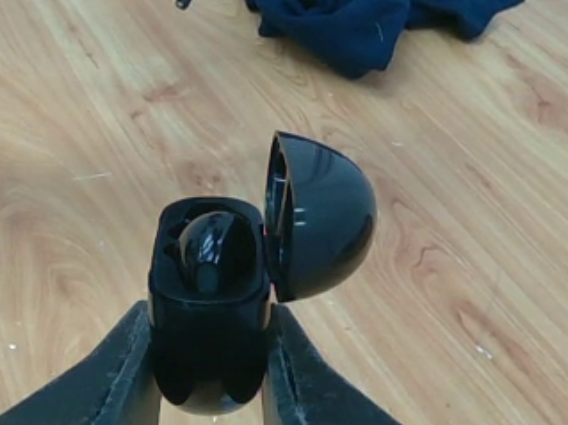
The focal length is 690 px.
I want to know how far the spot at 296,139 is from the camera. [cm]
Looks like 13 cm.
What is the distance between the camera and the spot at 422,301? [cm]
37 cm from the camera.
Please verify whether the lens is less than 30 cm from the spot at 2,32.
nope
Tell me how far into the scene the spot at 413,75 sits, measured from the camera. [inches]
Roughly 21 in.
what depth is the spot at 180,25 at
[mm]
The camera is 536 mm from the spot at 180,25.
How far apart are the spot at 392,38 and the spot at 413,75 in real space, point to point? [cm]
Looks like 5 cm.
